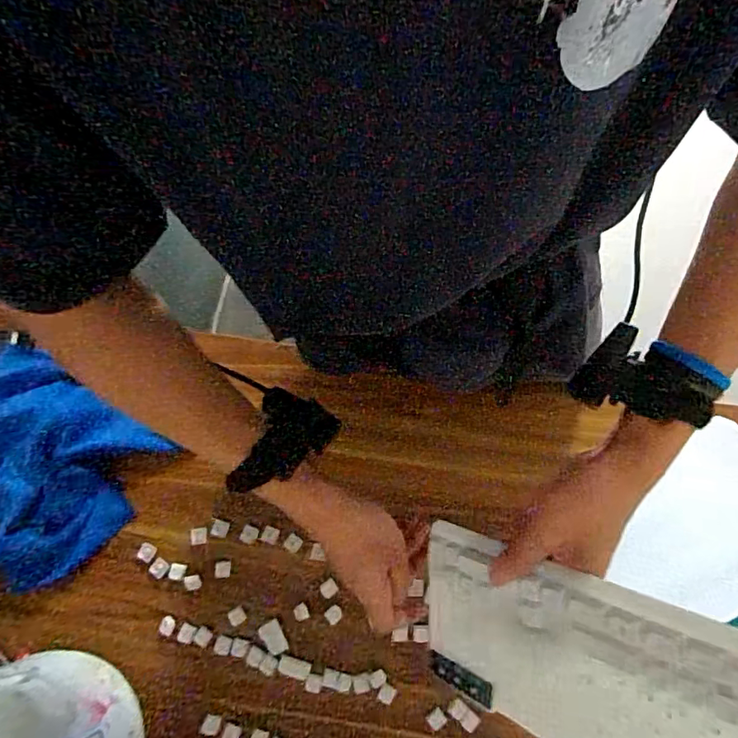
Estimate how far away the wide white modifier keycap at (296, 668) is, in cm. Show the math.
Endpoints: (278, 663), (309, 673)
Actual size ≈ 3.8 cm
Size in the image = √((309 − 278)² + (673 − 663)²) = 33 px
Focal length ≈ 520 px
Depth = focal length × actual size / size in the image = 520 × 3.8 / 33 = 59.9 cm
